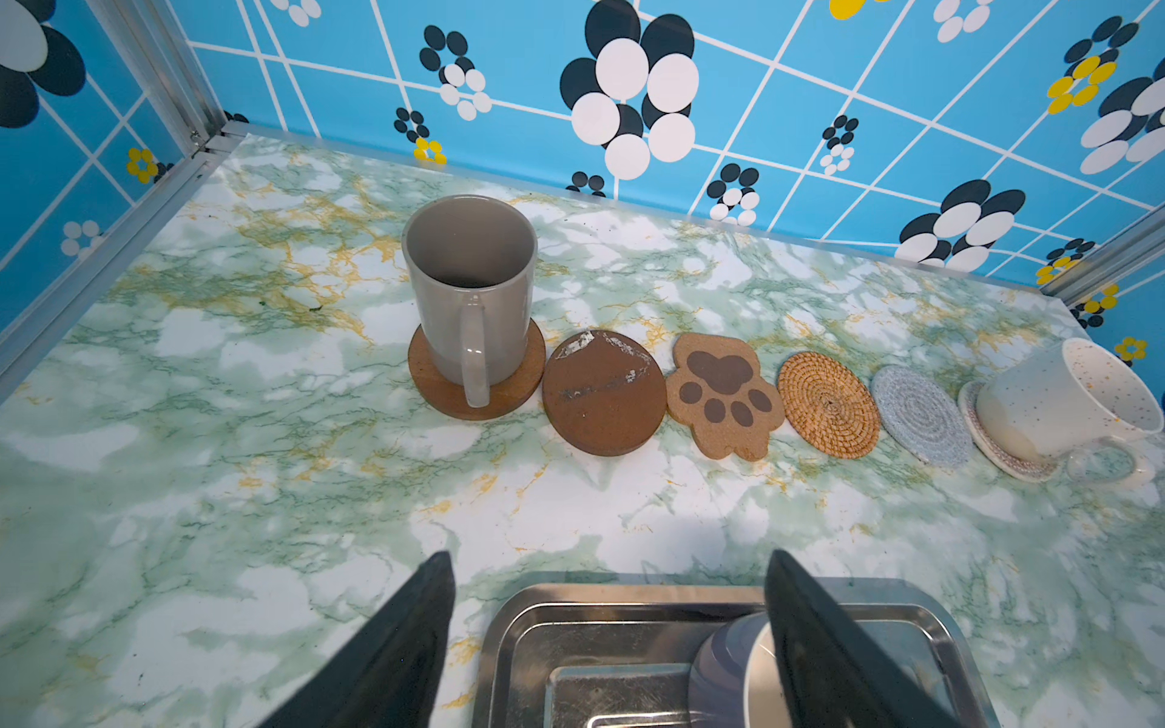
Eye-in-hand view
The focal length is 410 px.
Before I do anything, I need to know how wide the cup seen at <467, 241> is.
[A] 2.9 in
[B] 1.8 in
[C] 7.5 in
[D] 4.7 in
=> A
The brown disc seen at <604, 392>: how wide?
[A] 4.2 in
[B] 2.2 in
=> A
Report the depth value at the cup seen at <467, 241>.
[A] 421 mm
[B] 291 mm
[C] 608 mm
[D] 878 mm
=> B
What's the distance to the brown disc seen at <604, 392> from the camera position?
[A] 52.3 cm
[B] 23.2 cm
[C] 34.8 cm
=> C
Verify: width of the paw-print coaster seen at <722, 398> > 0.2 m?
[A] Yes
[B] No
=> B
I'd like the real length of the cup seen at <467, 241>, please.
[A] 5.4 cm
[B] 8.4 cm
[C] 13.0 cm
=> C
